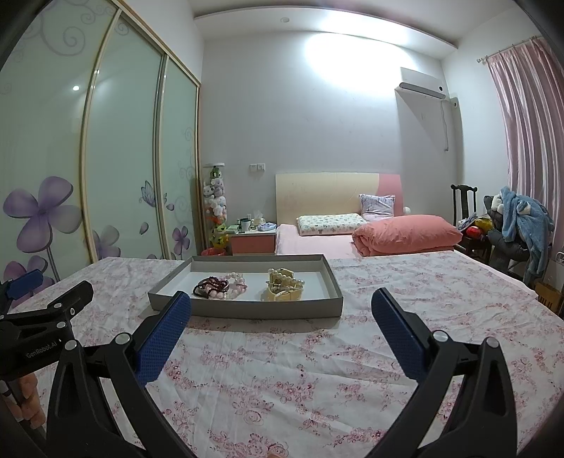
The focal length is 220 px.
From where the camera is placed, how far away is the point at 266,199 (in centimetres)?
241.9

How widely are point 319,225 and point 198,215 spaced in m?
1.365

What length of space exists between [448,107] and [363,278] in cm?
341.1

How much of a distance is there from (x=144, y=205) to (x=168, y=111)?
906mm

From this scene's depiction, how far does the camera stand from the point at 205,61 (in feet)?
6.844

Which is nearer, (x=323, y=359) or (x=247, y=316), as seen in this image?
(x=323, y=359)

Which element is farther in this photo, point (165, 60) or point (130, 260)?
point (165, 60)

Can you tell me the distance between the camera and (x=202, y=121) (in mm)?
2254

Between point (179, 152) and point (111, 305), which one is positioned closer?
point (111, 305)

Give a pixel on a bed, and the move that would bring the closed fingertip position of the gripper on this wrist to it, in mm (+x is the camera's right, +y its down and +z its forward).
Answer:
[353, 240], offset (574, 54, 1573)

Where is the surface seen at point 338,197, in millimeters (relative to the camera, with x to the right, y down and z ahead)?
(615, -348, 2317)

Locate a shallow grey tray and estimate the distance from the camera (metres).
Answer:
(247, 308), 0.310 metres

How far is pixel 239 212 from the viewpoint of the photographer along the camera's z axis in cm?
244.5

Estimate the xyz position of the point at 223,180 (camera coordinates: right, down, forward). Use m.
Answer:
(-0.669, -0.551, 2.383)

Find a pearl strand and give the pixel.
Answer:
[283, 277]

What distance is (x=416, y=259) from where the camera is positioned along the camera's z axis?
51.4 cm

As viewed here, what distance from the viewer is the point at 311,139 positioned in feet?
7.528

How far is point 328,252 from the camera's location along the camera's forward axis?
1.517 meters

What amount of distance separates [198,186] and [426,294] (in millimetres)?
2420

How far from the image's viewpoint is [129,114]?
1.064m

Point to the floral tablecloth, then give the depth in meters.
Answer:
(282,359), 0.229 meters
